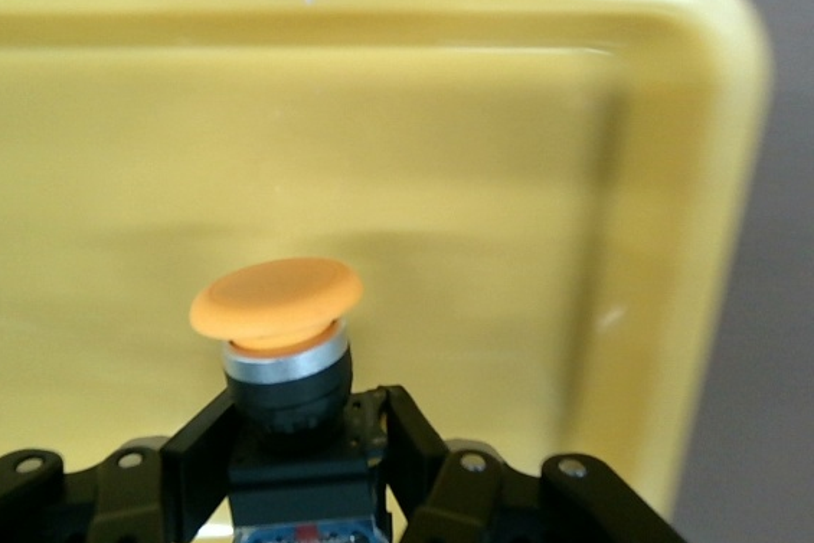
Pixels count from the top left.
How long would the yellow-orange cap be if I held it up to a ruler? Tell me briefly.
The estimated length of the yellow-orange cap is 3.5cm.
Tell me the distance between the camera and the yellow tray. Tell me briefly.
The yellow tray sits 17.6cm from the camera.
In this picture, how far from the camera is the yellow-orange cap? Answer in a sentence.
From the viewpoint of this photo, the yellow-orange cap is 11.8cm away.
